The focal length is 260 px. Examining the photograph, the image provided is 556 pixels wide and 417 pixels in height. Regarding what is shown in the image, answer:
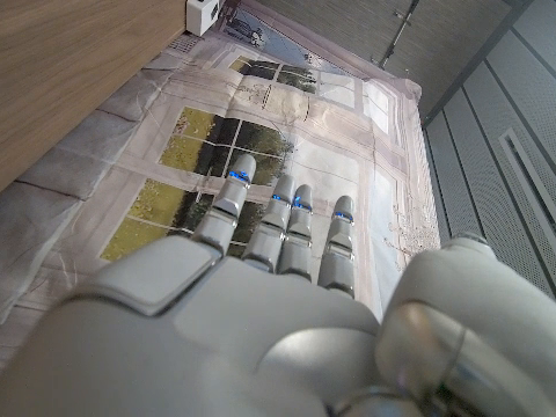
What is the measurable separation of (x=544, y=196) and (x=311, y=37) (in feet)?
4.054

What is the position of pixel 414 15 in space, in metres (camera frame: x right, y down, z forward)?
(0.927, -1.205, 1.681)

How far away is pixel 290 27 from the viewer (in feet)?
3.343

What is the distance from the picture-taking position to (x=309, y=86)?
75.1 cm

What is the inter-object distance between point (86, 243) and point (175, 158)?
0.675 feet

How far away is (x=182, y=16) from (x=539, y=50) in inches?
72.95

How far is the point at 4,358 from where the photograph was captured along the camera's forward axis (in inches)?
13.83

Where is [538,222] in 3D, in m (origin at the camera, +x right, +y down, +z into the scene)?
(1.200, 0.061, 1.048)

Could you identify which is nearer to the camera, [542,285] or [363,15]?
[542,285]

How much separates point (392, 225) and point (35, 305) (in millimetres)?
644

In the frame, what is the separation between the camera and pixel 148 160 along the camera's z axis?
53.5 cm

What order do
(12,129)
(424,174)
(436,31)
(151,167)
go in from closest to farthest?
(12,129) < (151,167) < (424,174) < (436,31)

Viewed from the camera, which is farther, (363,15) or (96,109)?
(363,15)

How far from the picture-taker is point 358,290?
448 millimetres

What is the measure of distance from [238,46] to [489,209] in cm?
146.8

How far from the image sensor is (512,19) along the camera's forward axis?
1.541 m

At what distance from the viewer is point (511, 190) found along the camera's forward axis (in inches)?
47.98

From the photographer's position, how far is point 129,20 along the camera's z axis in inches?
22.60

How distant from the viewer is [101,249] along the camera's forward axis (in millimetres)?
428

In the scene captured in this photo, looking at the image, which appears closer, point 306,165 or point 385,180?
point 306,165

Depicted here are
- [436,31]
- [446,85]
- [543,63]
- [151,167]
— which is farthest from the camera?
[446,85]

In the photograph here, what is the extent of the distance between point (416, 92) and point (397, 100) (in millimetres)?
266

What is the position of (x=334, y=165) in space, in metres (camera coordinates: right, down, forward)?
(0.134, -0.093, 0.594)
